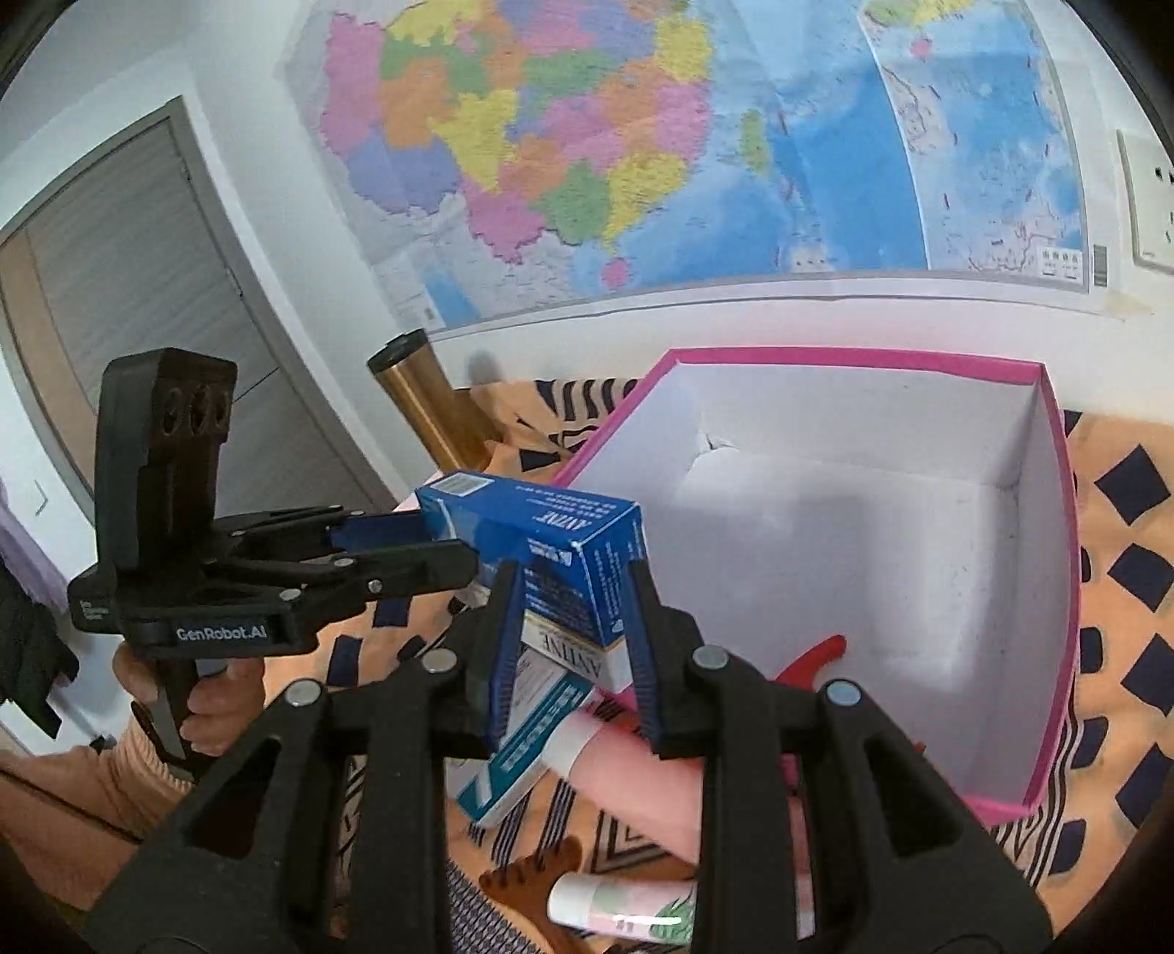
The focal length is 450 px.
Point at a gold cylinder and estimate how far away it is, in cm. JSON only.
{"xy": [450, 425], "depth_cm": 54.4}
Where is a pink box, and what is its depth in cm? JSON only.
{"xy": [890, 501], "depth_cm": 26.3}
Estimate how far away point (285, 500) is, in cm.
127.5
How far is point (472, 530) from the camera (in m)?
0.158
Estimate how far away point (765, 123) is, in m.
0.218
